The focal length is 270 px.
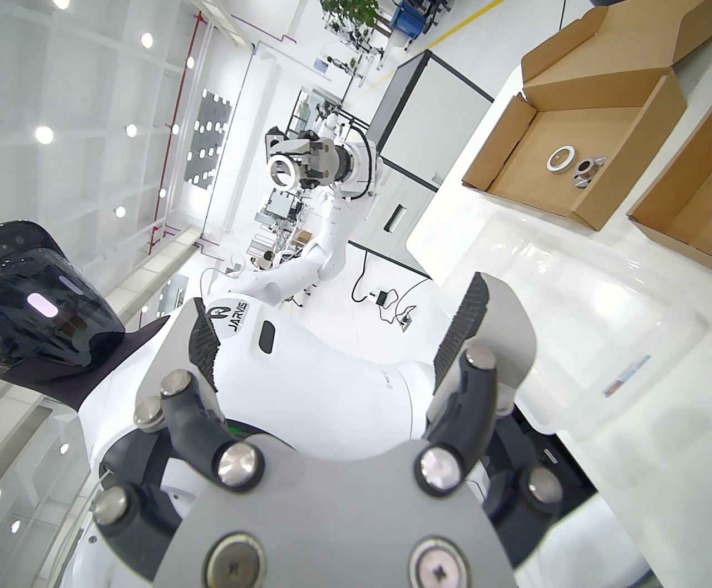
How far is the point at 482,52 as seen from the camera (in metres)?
2.220

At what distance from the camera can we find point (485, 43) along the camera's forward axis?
7.264ft

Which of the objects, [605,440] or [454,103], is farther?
[454,103]

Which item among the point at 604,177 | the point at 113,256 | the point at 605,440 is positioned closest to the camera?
the point at 605,440

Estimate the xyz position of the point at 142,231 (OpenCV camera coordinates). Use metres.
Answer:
(-4.242, -1.196, 5.713)

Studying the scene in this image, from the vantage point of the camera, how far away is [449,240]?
705mm

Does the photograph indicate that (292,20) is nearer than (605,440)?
No

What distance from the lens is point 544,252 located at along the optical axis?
17.49 inches

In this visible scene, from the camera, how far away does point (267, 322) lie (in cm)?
41.8

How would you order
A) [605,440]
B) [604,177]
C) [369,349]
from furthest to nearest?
1. [369,349]
2. [604,177]
3. [605,440]

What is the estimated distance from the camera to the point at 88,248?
4735 mm

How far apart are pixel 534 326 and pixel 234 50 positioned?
7028 mm

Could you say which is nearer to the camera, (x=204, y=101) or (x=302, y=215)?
(x=302, y=215)

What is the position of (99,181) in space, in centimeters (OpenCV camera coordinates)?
(-407.6, -180.7, 441.6)

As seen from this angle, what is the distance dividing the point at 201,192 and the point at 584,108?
6.870 meters

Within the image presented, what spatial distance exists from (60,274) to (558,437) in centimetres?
71.9

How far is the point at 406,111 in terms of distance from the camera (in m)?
0.911

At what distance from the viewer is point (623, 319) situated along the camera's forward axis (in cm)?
30.8

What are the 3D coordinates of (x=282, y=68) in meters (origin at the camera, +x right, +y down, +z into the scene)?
(-1.091, -4.242, 4.995)

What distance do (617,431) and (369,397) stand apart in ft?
1.042

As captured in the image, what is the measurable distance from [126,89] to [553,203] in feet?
20.261

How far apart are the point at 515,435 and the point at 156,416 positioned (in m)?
0.106

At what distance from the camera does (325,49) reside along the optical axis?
4.765 m
